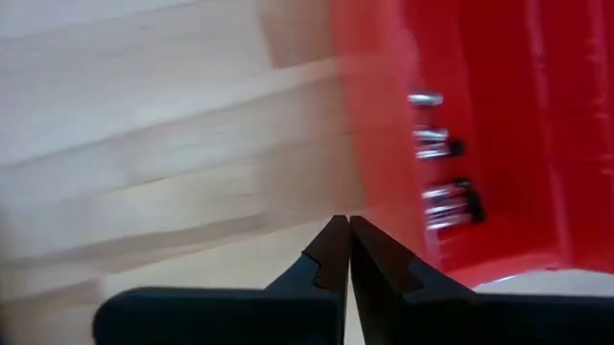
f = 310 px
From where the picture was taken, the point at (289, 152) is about 186 millimetres away.
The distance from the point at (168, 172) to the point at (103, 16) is 93 millimetres.
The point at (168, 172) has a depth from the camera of 180 millimetres.
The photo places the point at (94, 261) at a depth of 180 millimetres.
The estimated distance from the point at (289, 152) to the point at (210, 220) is 62 millimetres.
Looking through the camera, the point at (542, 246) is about 162 millimetres away.
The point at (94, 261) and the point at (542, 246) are 249 millimetres apart.
